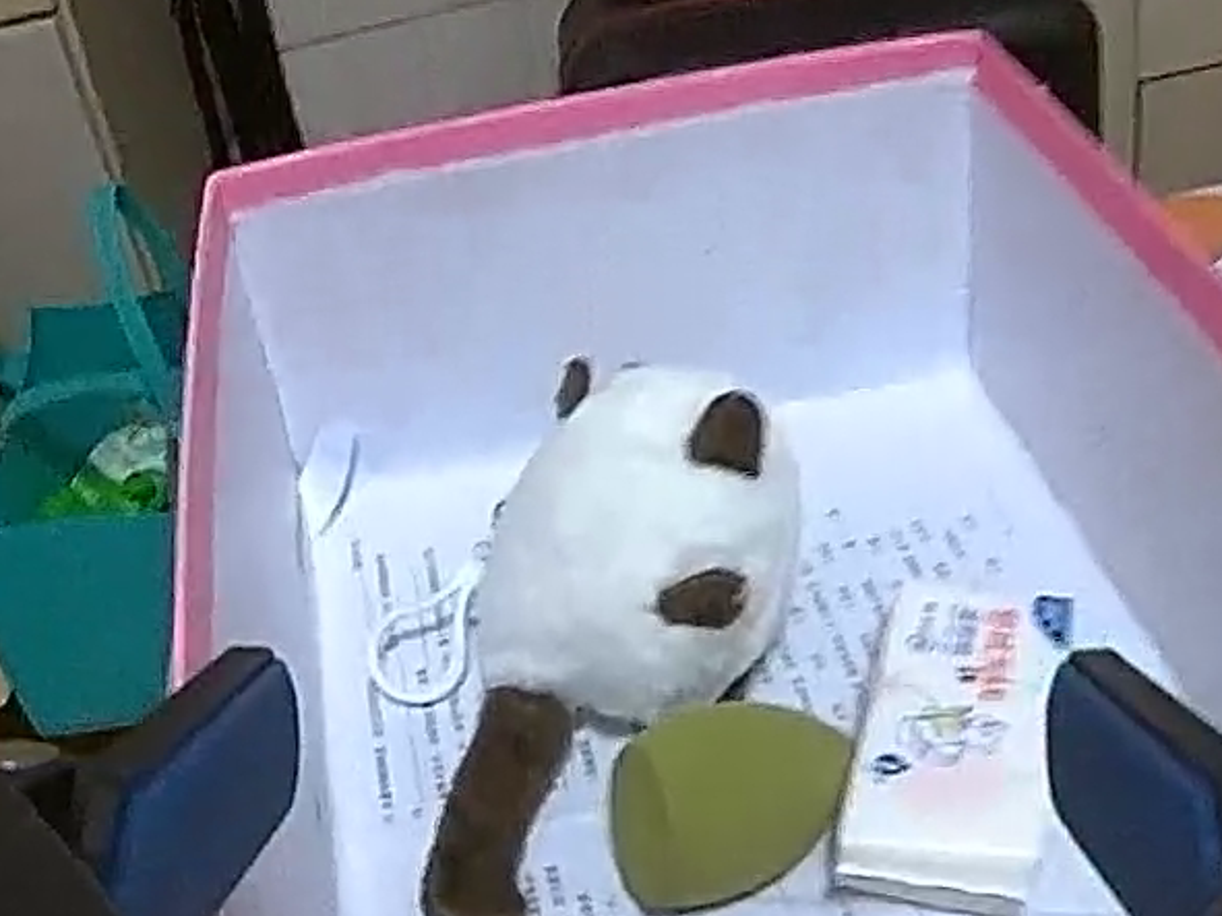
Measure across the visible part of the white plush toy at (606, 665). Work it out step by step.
True size ≈ 5.7 cm
Opposite edges: (475, 629), (720, 697)
Size in pixels = √((720 - 475)² + (697 - 629)²) = 254 px
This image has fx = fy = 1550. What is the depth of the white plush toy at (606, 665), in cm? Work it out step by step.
Distance = focal length · true size / size in pixels = 1550 · 5.7 / 254 = 34.8 cm
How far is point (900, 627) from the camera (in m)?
0.344
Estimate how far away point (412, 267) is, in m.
0.400
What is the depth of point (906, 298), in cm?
43.7
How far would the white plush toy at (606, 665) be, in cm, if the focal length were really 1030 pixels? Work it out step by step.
Distance = focal length · true size / size in pixels = 1030 · 5.7 / 254 = 23.1 cm
